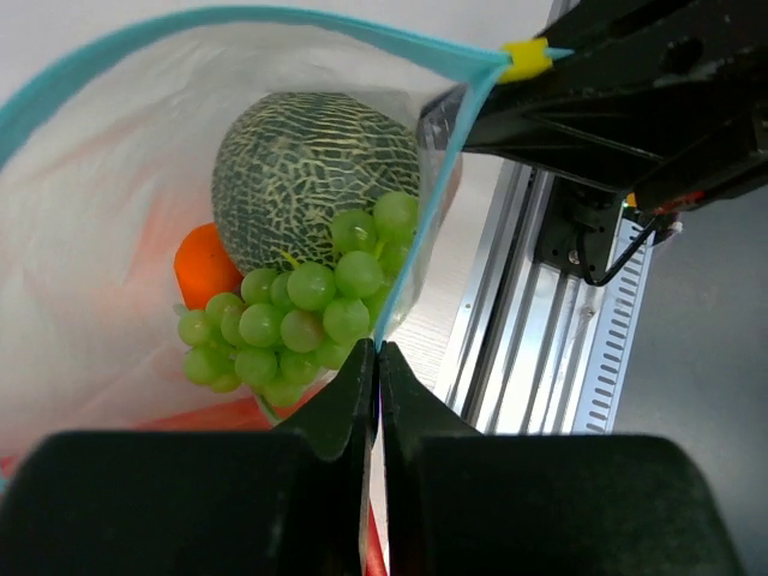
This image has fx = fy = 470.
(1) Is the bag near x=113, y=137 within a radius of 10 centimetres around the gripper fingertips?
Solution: No
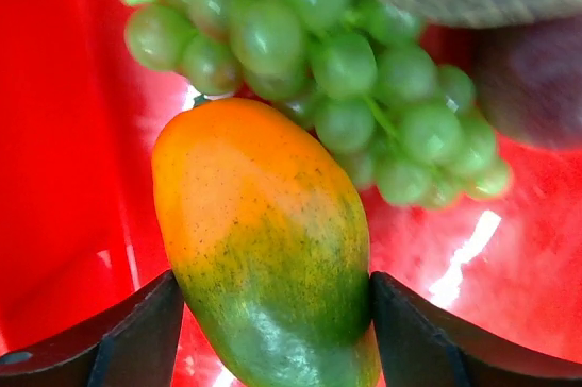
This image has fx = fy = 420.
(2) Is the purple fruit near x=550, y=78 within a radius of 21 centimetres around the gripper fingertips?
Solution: Yes
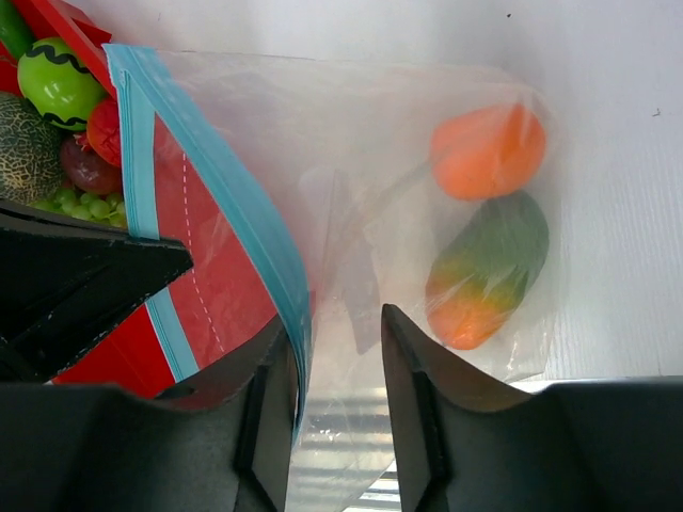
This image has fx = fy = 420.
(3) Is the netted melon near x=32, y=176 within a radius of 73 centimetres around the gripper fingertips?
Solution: Yes
